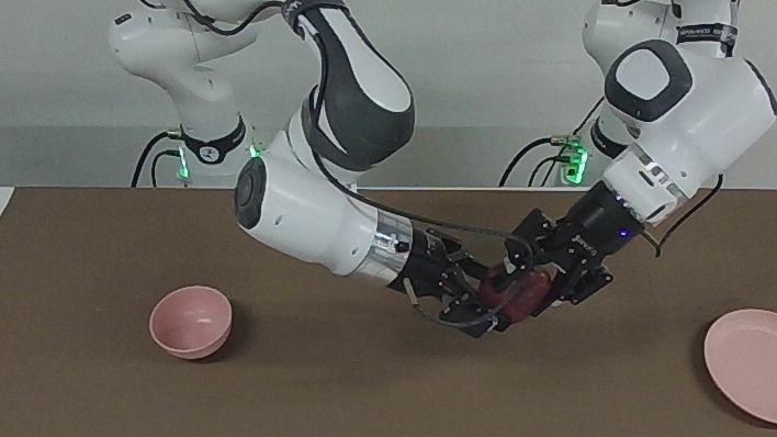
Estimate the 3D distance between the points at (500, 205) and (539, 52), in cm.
73.2
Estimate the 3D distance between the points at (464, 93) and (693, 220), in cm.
85.3
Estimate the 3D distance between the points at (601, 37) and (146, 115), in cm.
128.7
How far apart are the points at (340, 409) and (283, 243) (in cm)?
37.3
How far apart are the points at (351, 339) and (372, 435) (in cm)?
16.5
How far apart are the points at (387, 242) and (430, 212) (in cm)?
52.0
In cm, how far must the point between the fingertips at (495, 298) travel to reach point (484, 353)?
20.2
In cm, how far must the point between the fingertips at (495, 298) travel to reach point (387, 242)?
20.8
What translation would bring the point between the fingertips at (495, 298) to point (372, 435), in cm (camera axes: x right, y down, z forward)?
-16.0, 19.1, 10.3
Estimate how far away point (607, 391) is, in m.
0.996
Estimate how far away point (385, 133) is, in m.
0.648
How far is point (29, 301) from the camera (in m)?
1.079
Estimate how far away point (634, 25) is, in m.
1.116
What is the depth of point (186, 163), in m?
1.363
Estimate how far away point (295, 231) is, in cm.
65.2
